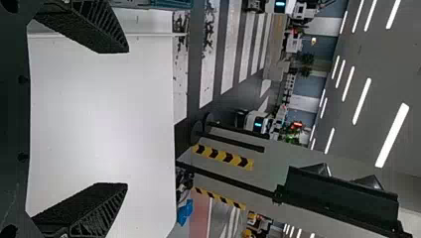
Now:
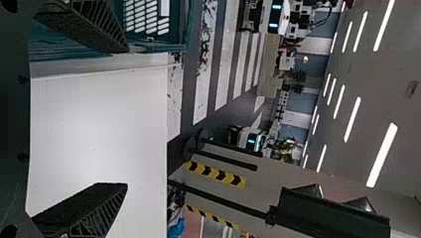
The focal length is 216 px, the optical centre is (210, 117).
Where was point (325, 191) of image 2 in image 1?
[332, 170]
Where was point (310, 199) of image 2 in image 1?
[317, 178]
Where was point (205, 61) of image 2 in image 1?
[209, 43]
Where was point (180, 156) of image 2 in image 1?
[187, 139]
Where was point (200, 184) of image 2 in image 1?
[207, 167]
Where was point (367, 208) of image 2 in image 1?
[376, 186]
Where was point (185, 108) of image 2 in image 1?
[191, 91]
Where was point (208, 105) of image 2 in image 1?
[213, 89]
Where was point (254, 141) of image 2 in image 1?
[261, 124]
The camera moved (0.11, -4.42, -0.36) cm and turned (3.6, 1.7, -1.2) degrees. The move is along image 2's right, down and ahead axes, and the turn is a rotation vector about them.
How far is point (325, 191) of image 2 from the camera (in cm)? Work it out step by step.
Match in image 1: (332, 170)
Lens distortion: small
Corrected for the turn = (332, 170) rotated by (-3.6, -1.7, 1.2) degrees = (324, 186)
Disparity in y = 186 - 191 = -5 px, too small to triangulate
Depth by eye ~ 248.8 cm
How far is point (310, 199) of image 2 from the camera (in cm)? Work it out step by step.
Match in image 1: (317, 178)
Lens distortion: small
Corrected for the turn = (317, 178) rotated by (-3.6, -1.7, 1.2) degrees = (310, 194)
Disparity in y = 194 - 199 = -5 px, too small to triangulate
Depth by eye ~ 159.9 cm
